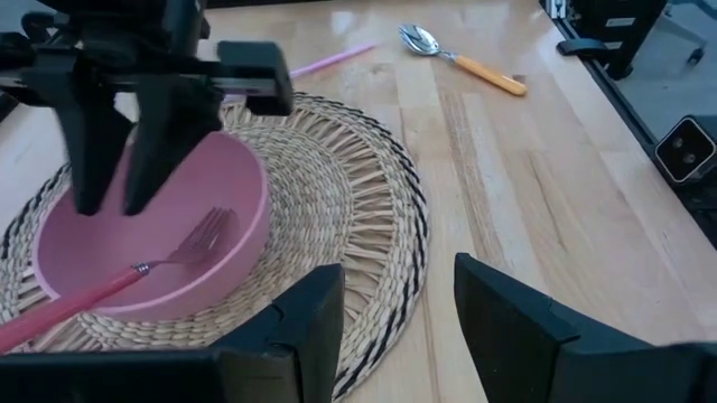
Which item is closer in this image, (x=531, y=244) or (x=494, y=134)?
(x=531, y=244)

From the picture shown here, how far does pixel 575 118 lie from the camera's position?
376mm

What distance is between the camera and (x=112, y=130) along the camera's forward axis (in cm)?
21.7

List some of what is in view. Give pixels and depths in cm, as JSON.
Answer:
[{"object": "pink bowl", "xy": [213, 191], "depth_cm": 30.1}, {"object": "pink handle", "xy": [87, 297], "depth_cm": 19.2}]

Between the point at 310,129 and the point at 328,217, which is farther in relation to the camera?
the point at 310,129

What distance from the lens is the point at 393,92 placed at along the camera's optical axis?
42.1 centimetres

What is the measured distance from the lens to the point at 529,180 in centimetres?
32.6

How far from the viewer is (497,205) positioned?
31.1cm

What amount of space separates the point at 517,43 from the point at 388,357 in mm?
433

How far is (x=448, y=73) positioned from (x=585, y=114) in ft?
0.515

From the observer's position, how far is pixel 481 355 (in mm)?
87

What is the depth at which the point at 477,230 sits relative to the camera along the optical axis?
0.297 m

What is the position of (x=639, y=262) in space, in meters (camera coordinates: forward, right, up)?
(0.270, 0.209, -0.043)

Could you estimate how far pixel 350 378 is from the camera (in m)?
0.230

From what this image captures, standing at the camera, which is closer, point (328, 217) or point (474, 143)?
point (328, 217)

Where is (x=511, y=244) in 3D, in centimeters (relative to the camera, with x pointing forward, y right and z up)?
(28.7, 11.9, -3.1)

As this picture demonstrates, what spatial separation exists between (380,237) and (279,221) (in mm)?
87

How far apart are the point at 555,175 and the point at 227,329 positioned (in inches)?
11.95
